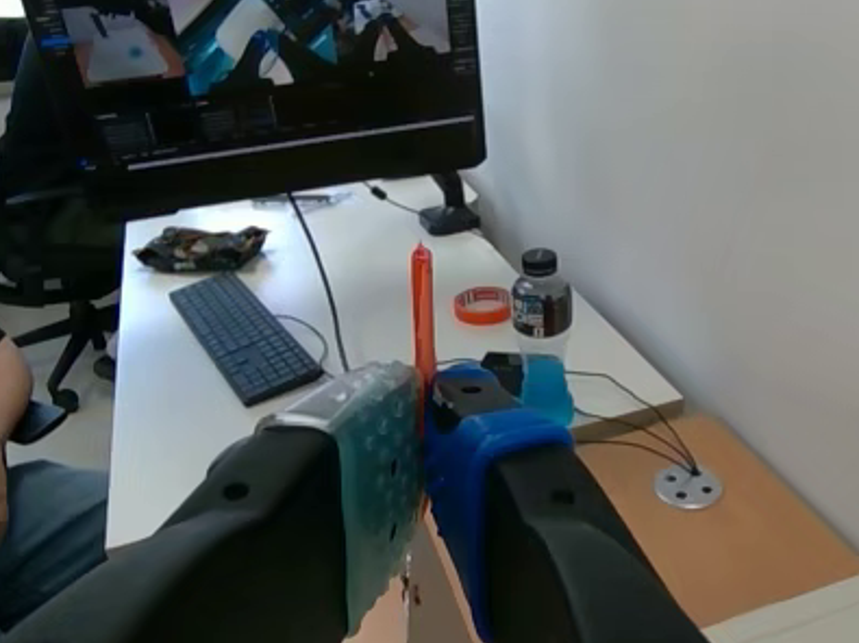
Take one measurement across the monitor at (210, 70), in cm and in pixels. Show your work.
Real span ≈ 60.3 cm
Edge pixels: (51, 85), (476, 47)
Span in pixels = √((476 − 51)² + (85 − 47)²) = 427 px
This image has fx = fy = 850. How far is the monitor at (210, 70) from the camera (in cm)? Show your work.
Distance from the camera = focal length × real span ÷ span in pixels = 850 × 60.3 ÷ 427 = 120.0 cm
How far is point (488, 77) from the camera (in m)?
1.53
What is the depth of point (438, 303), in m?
1.36
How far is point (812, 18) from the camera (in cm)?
75.4
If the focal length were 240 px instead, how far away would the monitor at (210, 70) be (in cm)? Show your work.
Distance from the camera = focal length × real span ÷ span in pixels = 240 × 60.3 ÷ 427 = 33.9 cm
